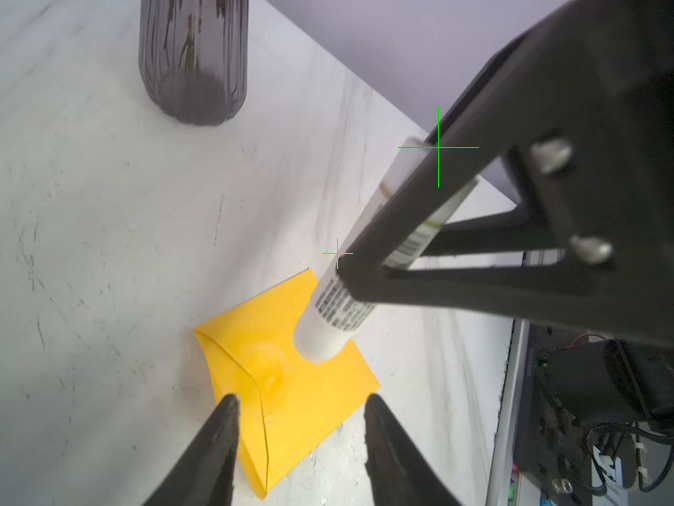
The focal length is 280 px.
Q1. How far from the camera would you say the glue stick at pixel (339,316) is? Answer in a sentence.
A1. Measured from the camera, the glue stick at pixel (339,316) is 11.5 centimetres away.

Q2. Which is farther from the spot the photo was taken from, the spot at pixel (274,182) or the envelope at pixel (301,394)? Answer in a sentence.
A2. Out of the spot at pixel (274,182) and the envelope at pixel (301,394), the one further from the camera is the spot at pixel (274,182).

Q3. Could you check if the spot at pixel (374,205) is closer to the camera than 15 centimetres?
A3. yep

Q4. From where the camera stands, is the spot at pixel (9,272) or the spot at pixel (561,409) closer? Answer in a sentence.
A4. The spot at pixel (9,272) and the spot at pixel (561,409) differ in depth, and the closer of them is the spot at pixel (9,272).

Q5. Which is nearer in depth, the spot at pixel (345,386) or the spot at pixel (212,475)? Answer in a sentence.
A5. Comparing the spot at pixel (345,386) and the spot at pixel (212,475), the smaller distance from the camera belongs to the spot at pixel (212,475).

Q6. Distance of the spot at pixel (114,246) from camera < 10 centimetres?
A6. nope

